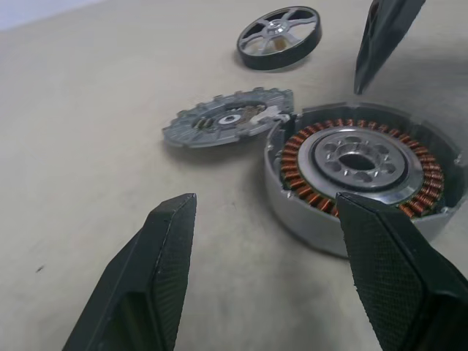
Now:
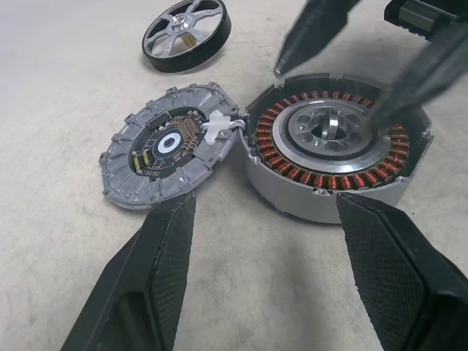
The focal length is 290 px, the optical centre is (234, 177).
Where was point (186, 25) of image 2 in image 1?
[280, 30]
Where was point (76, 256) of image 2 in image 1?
hidden
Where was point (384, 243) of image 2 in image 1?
on the gripper
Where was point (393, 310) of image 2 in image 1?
on the gripper
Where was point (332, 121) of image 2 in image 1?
moved
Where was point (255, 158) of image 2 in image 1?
moved
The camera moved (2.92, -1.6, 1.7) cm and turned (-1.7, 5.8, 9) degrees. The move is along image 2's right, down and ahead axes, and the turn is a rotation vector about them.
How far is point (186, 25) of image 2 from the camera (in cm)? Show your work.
In image 1: (280, 30)
Lens distortion: small
With the camera's turn undone = (280, 30) rotated by (1.7, -5.8, -9) degrees = (227, 17)
Disparity in x = 227 − 186 = 41 px
Pixels from centre = 227 − 234 = -7 px
Depth = (focal length × move right − pixels from centre × move ahead) ÷ disparity = (290 × 2.92 − (-7) × 1.7) ÷ 41 = (846.8 − (-11.9)) ÷ 41 = 858.7 ÷ 41 = 20.9 cm
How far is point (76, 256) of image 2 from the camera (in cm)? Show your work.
In image 1: hidden, so can't triangulate
Estimated depth ≈ 12.9 cm
